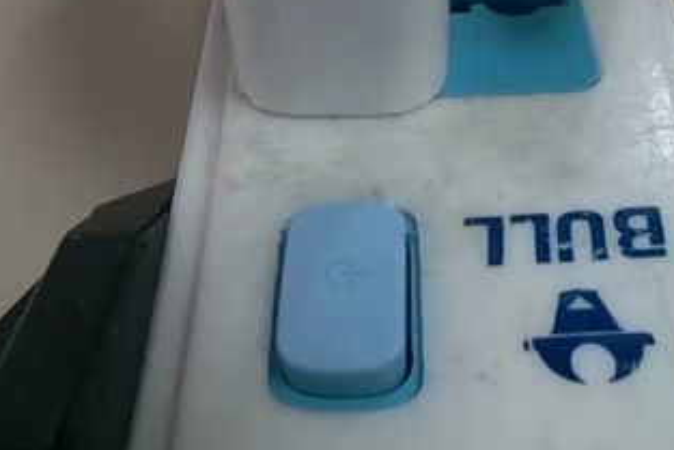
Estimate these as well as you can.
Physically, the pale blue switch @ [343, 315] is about two centimetres in length.
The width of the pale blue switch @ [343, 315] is one centimetre.
